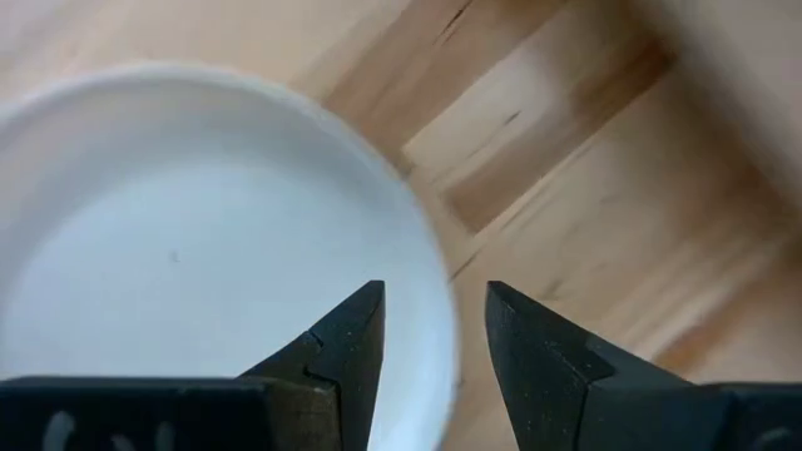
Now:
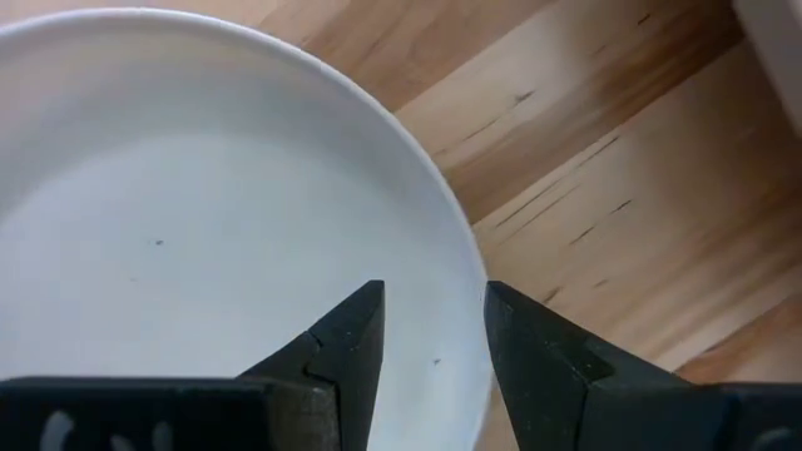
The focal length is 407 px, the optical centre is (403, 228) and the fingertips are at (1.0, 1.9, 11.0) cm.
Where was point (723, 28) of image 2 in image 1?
[664, 50]
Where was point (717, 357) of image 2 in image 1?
[698, 334]
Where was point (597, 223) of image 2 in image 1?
[587, 216]
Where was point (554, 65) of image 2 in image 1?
[535, 88]
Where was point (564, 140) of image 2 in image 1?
[550, 150]
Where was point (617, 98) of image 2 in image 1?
[591, 110]
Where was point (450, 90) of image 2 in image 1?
[451, 119]
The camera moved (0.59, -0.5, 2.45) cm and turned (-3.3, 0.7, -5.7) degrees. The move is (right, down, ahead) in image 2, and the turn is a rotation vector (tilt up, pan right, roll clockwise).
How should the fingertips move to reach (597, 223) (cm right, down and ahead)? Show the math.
Same point in image 1: (587, 216)
Lens distortion: small
Corrected for the turn = (587, 216) rotated by (3.3, -0.7, 5.7) degrees = (583, 211)
Disparity in x = 583 - 597 = -14 px
Pixels from centre = 583 - 403 = 180 px
Depth = (focal length * move right - pixels from centre * move ahead) / disparity = (407 * 0.59 - 180 * 2.45) / (-14) = (240.13 - 441) / (-14) = -200.87 / (-14) = 14.3 cm
Right of the camera = (x - centre x) * depth / focal length = (597 - 403) * 14.3 / 407 = 6.8 cm
Down from the camera = (y - centre y) * depth / focal length = (223 - 228) * 14.3 / 407 = -0.2 cm
Offset = (right, down, depth) - fingertips = (6.8, -0.2, 14.3) - (1.0, 1.9, 11.0) = (5.8, -2.1, 3.3) cm
Between the fingers? no
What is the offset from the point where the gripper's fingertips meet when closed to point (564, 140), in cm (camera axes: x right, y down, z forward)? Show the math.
Same point in image 1: (550, 150)
Lens distortion: small
Corrected for the turn = (550, 150) rotated by (3.3, -0.7, 5.7) degrees = (554, 141)
Disparity in x = 554 - 564 = -10 px
Pixels from centre = 554 - 403 = 151 px
Depth = (focal length * move right - pixels from centre * move ahead) / disparity = (407 * 0.59 - 151 * 2.45) / (-10) = (240.13 - 369.95) / (-10) = -129.82 / (-10) = 13.0 cm
Right of the camera = (x - centre x) * depth / focal length = (564 - 403) * 13.0 / 407 = 5.1 cm
Down from the camera = (y - centre y) * depth / focal length = (140 - 228) * 13.0 / 407 = -2.8 cm
Offset = (right, down, depth) - fingertips = (5.1, -2.8, 13.0) - (1.0, 1.9, 11.0) = (4.1, -4.7, 2.0) cm
Between the fingers? no
